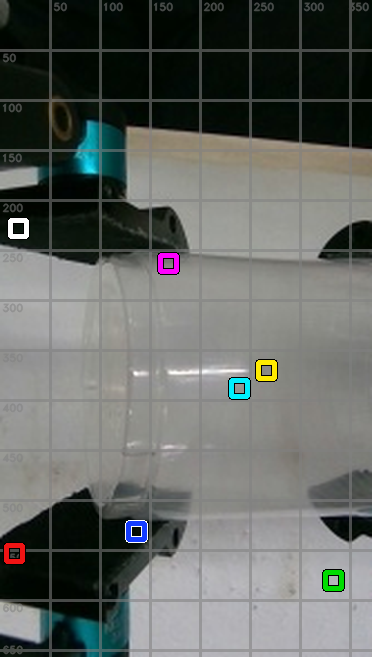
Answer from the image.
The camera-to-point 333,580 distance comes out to 25.1 centimetres.
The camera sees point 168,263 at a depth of 8.4 centimetres.
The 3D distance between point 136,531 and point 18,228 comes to 5.6 centimetres.
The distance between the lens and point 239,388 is 7.6 centimetres.
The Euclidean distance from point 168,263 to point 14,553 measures 5.4 centimetres.
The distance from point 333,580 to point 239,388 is 22.3 centimetres.
